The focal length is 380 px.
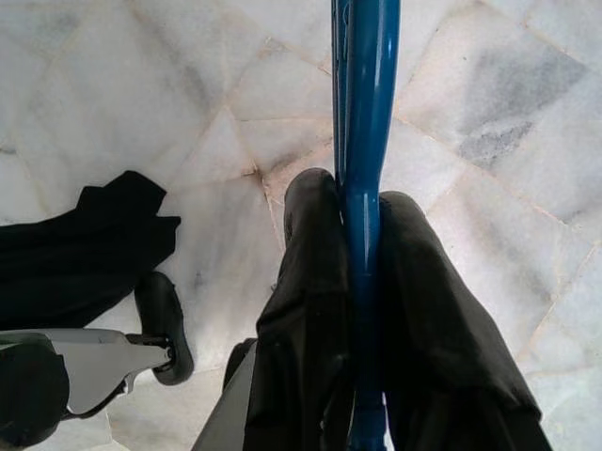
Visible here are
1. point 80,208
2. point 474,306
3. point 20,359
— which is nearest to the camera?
point 474,306

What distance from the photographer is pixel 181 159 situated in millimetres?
644

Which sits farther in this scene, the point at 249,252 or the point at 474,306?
the point at 249,252

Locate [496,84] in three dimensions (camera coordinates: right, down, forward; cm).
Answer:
(33.5, -23.7, 65.2)

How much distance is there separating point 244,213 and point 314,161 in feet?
0.488

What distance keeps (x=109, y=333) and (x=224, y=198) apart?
272mm

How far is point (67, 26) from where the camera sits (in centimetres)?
64.3

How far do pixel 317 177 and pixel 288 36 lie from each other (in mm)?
631

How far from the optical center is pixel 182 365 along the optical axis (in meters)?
0.632

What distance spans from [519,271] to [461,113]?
11.37 inches

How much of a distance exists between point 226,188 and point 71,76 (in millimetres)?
322

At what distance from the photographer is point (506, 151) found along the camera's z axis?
2.139 feet

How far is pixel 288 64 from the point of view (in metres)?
0.643

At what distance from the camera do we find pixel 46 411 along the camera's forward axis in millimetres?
336

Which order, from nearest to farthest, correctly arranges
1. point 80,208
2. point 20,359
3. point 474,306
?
point 474,306 < point 20,359 < point 80,208

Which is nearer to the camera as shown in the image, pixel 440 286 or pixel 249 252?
pixel 440 286

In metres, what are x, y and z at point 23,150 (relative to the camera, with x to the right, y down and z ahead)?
(-0.467, -0.121, 0.642)

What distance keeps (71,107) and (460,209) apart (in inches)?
26.84

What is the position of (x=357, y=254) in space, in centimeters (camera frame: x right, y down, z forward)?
(1.1, 0.6, 7.1)

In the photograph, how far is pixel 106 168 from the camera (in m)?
0.643

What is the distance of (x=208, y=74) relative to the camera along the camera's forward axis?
0.643m

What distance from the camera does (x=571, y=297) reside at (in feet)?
2.141
